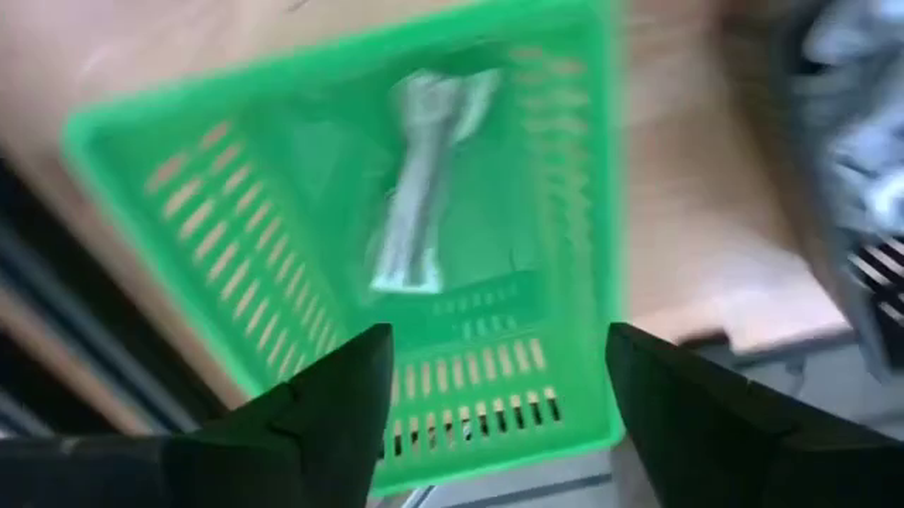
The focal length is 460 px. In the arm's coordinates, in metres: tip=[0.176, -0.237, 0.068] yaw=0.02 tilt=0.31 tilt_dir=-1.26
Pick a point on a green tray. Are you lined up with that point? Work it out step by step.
Green tray: pixel (571, 210)
Going straight down, the gripper lands at: (467, 200)
Gap right in the image ~ 0.026 m
Gap up in the image ~ 0.012 m (measured parallel to the ground, though from here the point appears below the landing spot)
Image right, in the arm's axes = (cos(yaw), sin(yaw)) = (cos(0.02), sin(0.02)) = (1.000, 0.020)
Image up, in the arm's axes = (-sin(yaw), cos(yaw)) = (-0.020, 1.000)
Move = gap right * image right + gap up * image up = 0.026 * (1.000, 0.020) + 0.012 * (-0.020, 1.000) = (0.026, 0.013) m
Target = tip + move = (0.176, -0.237) + (0.026, 0.013) = (0.202, -0.224) m
Length of the move = sqrt(0.026**2 + 0.013**2) = 0.029 m
Lined up (within 0.02 m)? 0.029 >= 0.02, so no
